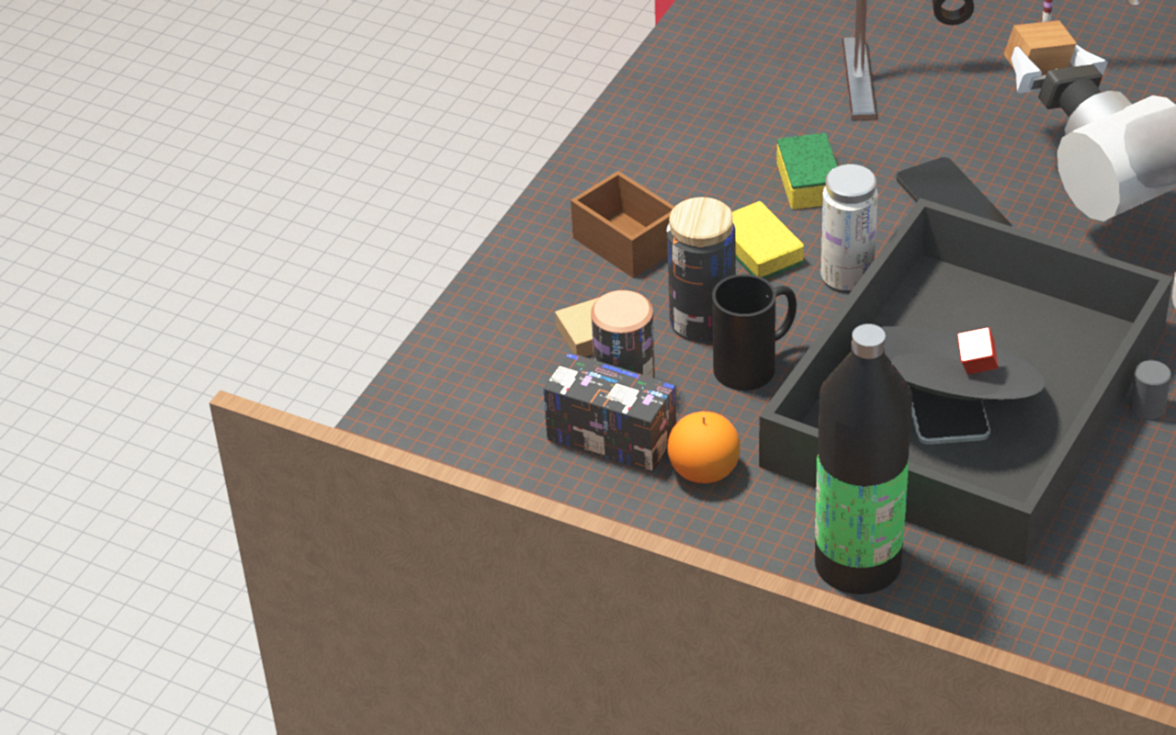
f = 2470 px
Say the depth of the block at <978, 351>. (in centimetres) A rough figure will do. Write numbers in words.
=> two hundred sixty-two centimetres
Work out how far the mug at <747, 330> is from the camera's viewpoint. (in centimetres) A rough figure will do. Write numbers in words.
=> two hundred sixty-three centimetres
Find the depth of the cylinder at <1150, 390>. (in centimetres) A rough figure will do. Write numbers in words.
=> two hundred sixty centimetres
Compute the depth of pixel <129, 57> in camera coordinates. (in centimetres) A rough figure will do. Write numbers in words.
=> four hundred sixty-eight centimetres
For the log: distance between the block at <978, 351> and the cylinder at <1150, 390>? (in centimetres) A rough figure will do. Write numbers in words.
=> nineteen centimetres
